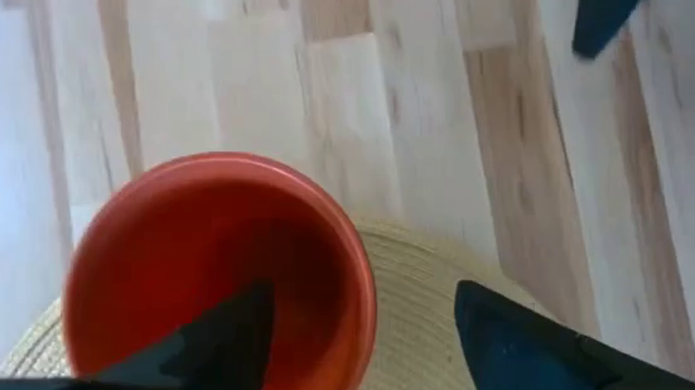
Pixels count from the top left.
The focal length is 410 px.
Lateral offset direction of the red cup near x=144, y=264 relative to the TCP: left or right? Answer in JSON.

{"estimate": "left"}

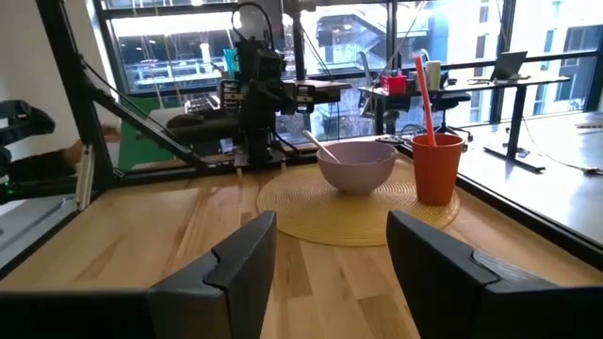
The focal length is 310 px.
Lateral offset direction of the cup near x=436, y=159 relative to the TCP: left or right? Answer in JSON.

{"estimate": "right"}

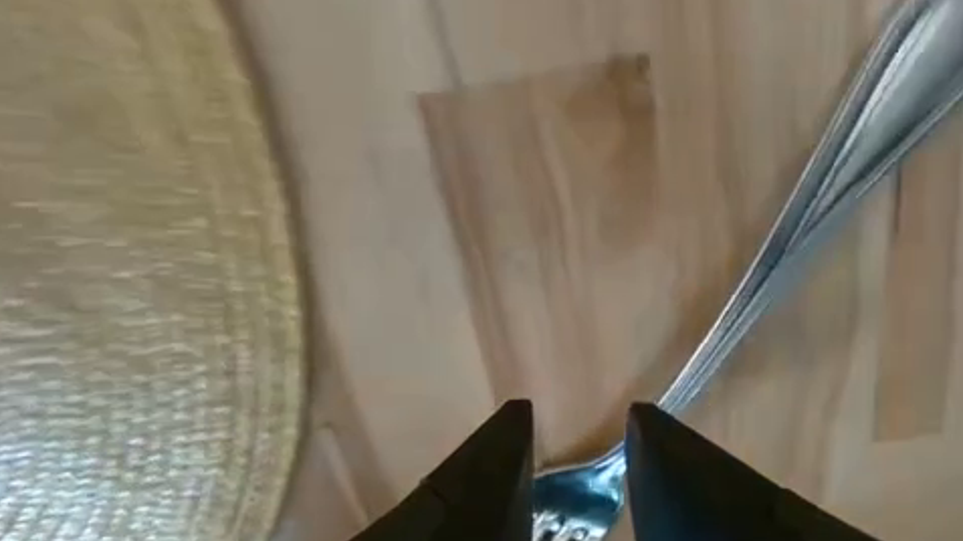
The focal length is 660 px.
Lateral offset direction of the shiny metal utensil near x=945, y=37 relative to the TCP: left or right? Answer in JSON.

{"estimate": "right"}

